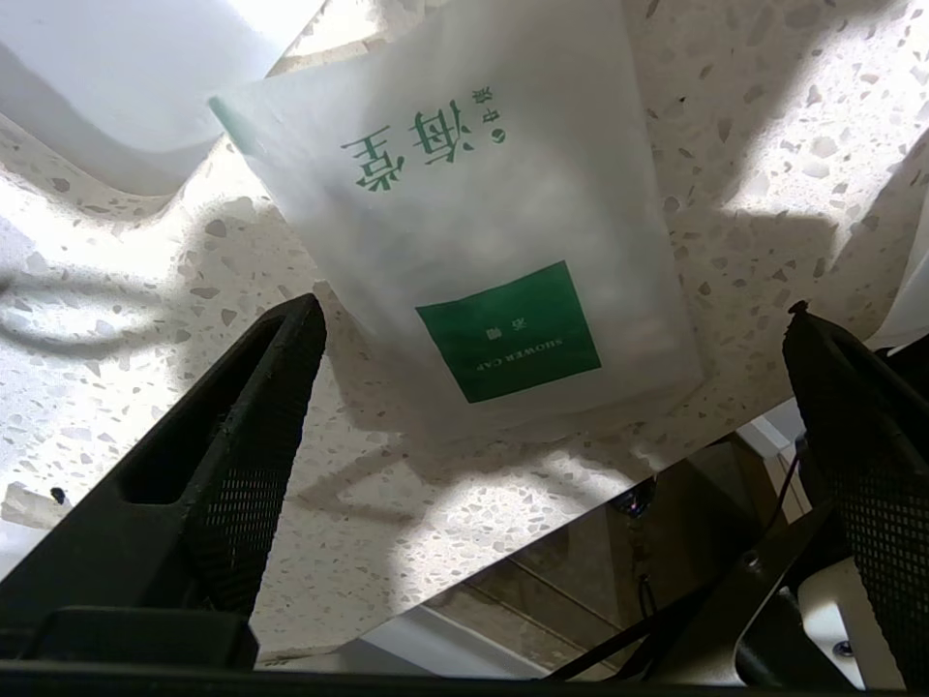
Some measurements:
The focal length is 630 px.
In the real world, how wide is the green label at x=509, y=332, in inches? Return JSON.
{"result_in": 1.1}
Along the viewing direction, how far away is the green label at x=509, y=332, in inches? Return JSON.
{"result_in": 4.8}
